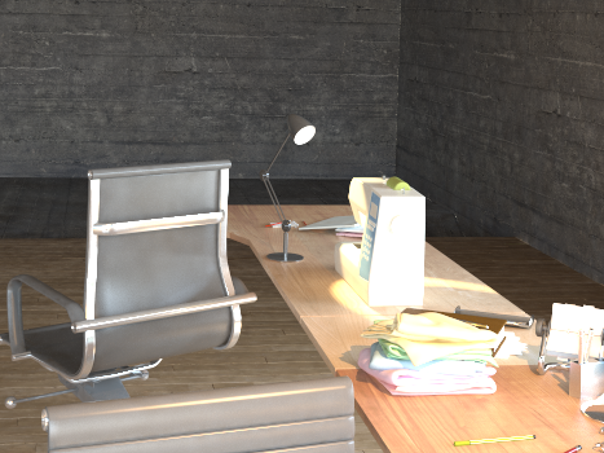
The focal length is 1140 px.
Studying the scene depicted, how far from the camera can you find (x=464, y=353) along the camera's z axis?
86.5 inches

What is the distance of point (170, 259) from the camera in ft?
10.3

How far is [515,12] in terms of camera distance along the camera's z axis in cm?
743

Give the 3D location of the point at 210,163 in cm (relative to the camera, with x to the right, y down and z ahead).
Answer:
(-25, -17, 316)

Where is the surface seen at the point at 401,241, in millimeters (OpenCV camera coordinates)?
(238, 32, 2781)

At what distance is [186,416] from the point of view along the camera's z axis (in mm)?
1764

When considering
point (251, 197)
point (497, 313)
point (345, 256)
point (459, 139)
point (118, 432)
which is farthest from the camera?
point (251, 197)

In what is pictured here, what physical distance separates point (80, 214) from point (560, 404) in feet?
21.2

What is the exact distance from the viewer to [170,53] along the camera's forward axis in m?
9.89

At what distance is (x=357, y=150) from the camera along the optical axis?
34.0 feet

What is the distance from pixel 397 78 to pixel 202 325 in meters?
7.37

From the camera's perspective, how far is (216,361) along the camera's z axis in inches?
189

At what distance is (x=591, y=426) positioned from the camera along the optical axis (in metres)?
2.06

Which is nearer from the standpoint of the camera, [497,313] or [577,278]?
[497,313]

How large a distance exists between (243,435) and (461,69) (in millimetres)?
7035

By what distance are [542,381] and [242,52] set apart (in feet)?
26.2

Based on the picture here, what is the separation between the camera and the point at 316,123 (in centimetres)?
1025

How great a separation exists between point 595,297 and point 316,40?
470 cm

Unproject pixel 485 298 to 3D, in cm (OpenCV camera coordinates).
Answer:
(46, 17, 291)

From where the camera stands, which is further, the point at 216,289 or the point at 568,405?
the point at 216,289

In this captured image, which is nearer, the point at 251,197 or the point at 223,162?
the point at 223,162

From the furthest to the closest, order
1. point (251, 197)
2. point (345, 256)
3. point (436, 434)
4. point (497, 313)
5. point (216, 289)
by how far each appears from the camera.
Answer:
1. point (251, 197)
2. point (216, 289)
3. point (345, 256)
4. point (497, 313)
5. point (436, 434)

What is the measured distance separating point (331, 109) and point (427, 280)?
23.8 ft
